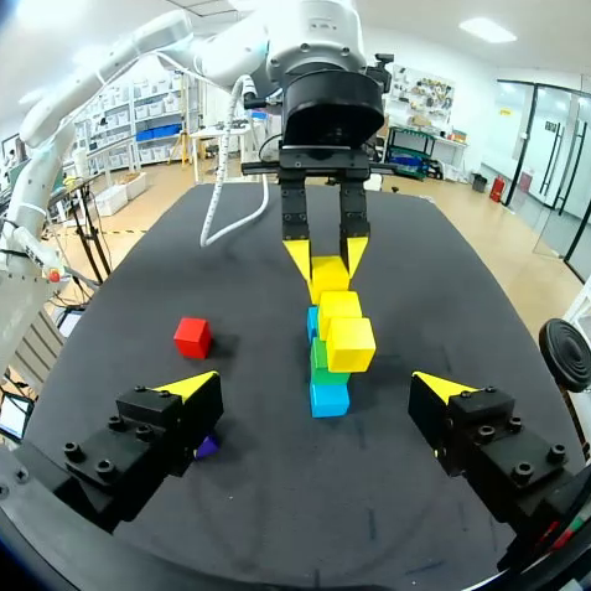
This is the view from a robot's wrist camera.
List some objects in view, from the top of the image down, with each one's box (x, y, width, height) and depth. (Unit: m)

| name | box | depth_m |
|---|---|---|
| white storage box | [126, 172, 23, 29] | 2.462 |
| white storage box | [95, 185, 33, 32] | 2.055 |
| blue cube | [307, 306, 11, 40] | 0.276 |
| red cube | [173, 317, 39, 42] | 0.233 |
| green cube | [311, 337, 38, 48] | 0.201 |
| blue cube | [310, 383, 39, 35] | 0.201 |
| purple block | [195, 435, 24, 25] | 0.169 |

